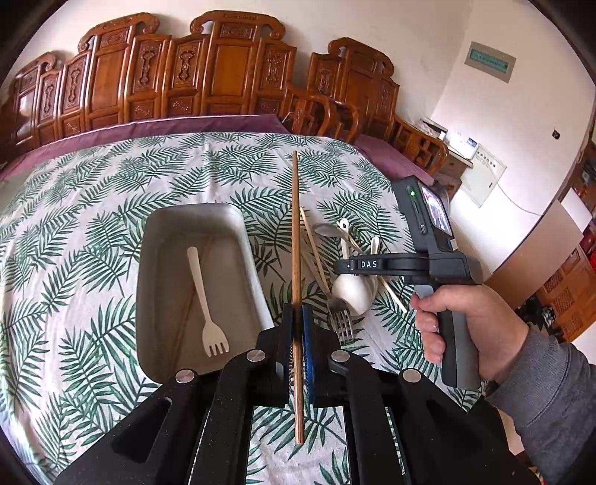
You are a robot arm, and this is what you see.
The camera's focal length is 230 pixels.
Which has the larger depth value, the metal fork at pixel (341,321) or the white plastic fork at pixel (205,299)? Return JSON.
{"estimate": "metal fork"}
is the grey metal tray at pixel (238,224) behind point (197,316) depth-wise
Return JSON.
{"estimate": true}
Say the depth of point (184,295). Report lengths in cm. Return JSON.
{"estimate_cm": 23.9}
When you look at this picture and think about how far things are from the camera, which would you say is nearer, point (314,224) or point (185,235)? Return JSON.
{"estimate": "point (185,235)"}
Point (276,123): less than 50 centimetres from camera? Return JSON.
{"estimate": false}
Please give distance of the white plastic fork at pixel (205,299) from the grey metal tray at pixel (238,224). Report lengths in cm. Return JSON.
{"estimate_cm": 10.3}
Checking: how far is point (124,238) from my camera right now, in cm? Return JSON.
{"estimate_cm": 26.3}
In this picture, how far from the camera is point (193,360), in cm? Return JSON.
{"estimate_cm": 19.6}
